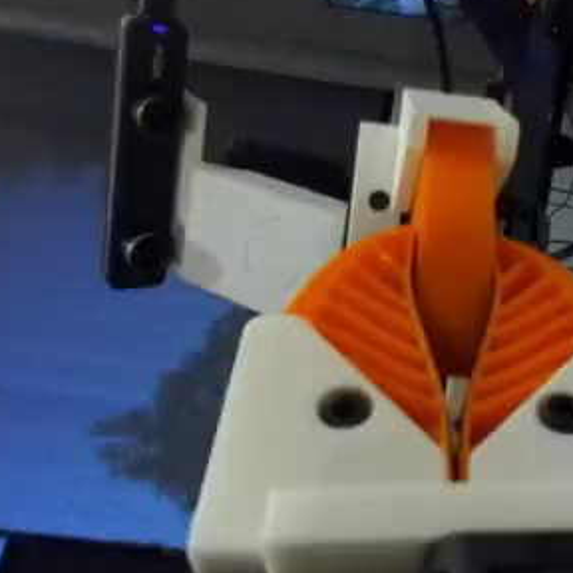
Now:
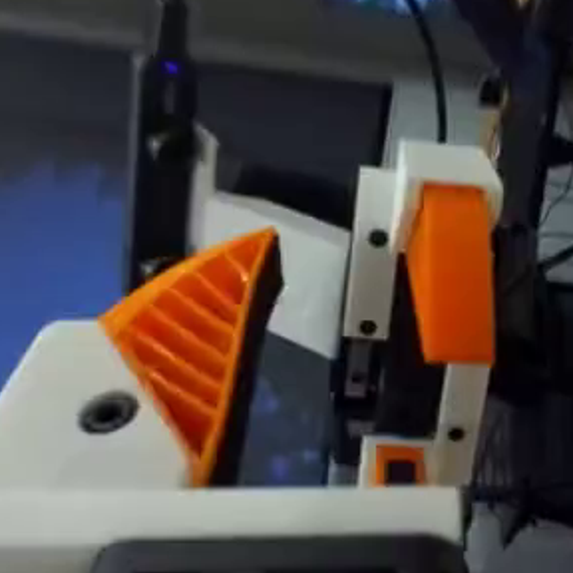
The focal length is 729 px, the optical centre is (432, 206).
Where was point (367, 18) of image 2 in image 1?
[370, 21]
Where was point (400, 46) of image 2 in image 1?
[404, 51]
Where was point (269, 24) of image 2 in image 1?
[270, 29]
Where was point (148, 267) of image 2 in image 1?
[129, 245]
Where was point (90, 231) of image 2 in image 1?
[85, 233]
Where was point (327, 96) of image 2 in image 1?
[327, 102]
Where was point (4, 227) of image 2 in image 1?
out of view
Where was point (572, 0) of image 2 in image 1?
out of view
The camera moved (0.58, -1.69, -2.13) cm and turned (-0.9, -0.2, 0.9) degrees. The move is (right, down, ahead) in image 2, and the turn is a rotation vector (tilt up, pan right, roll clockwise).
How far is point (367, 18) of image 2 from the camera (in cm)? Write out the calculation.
Same point in image 1: (370, 21)
Lens distortion: small
Corrected for the turn = (370, 21) rotated by (0.9, 0.2, -0.9) degrees = (369, 10)
Shift in y = 10 - 18 = -8 px, too small to triangulate
Estimated depth: about 321.4 cm
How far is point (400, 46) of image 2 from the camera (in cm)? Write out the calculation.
Same point in image 1: (404, 51)
Lens distortion: small
Corrected for the turn = (404, 51) rotated by (0.9, 0.2, -0.9) degrees = (404, 39)
Shift in y = 39 - 46 = -7 px, too small to triangulate
Estimated depth: about 326.4 cm
